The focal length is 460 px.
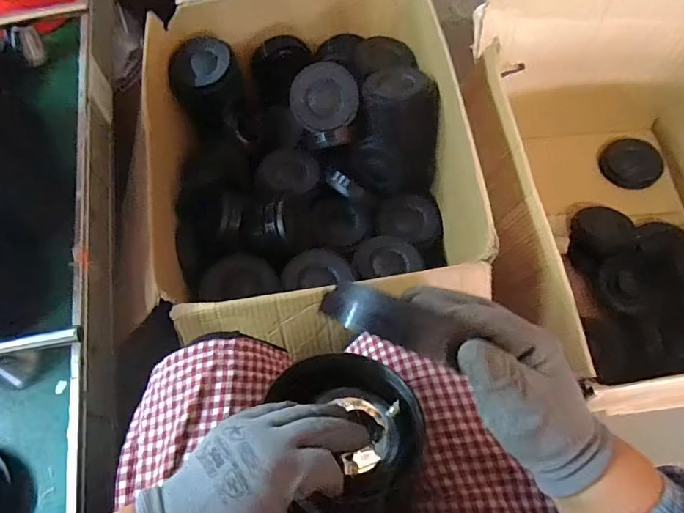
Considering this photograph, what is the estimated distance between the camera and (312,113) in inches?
33.11

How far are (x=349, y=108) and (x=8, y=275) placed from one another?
0.59 meters

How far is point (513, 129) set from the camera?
72.5 centimetres

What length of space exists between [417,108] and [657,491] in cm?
67.3

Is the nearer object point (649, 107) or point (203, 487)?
point (203, 487)

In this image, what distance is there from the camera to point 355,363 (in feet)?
1.32

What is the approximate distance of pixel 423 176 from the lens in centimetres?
89.4

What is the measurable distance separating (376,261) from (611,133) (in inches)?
26.59

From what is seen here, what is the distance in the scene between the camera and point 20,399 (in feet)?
1.64

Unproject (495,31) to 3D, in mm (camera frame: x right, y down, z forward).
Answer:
(292, -431, 892)

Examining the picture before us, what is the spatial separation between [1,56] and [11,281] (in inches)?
15.18

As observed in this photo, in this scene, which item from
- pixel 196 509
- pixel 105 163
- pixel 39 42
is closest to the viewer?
pixel 196 509

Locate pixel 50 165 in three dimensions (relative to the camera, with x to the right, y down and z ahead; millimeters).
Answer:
(-410, -129, 634)

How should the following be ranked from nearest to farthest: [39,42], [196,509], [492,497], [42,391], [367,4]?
[196,509] < [492,497] < [42,391] < [39,42] < [367,4]

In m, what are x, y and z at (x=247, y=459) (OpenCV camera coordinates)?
(-0.058, 0.125, 0.281)

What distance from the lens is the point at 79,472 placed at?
18.88 inches

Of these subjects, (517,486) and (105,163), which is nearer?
(517,486)

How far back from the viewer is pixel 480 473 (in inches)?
14.91

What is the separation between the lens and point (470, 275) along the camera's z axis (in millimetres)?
603

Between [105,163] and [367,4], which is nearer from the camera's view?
[105,163]

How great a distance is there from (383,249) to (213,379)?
45.1 centimetres

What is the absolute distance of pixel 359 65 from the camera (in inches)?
35.62

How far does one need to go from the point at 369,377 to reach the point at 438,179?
566 mm
